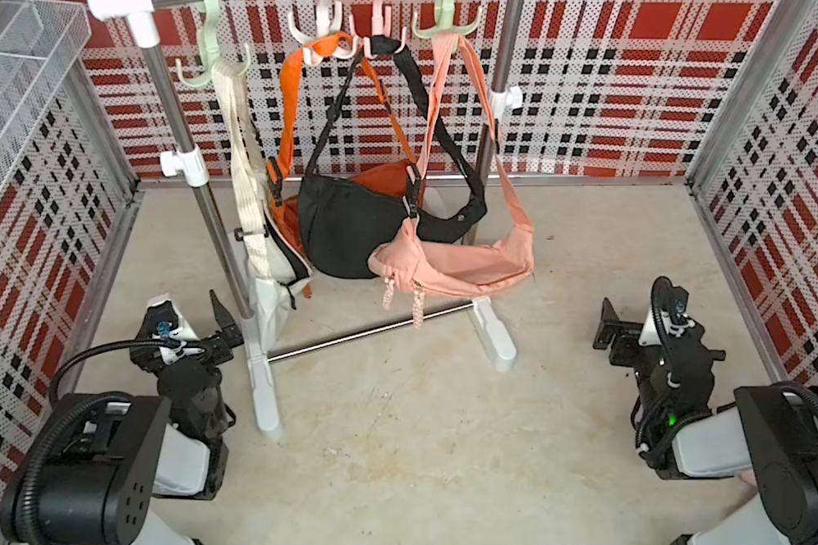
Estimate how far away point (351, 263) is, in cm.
89.2
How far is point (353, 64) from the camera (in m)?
0.673
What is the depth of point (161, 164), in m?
0.700
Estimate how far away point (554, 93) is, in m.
1.141
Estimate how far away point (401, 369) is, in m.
0.972
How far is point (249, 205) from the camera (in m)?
0.695
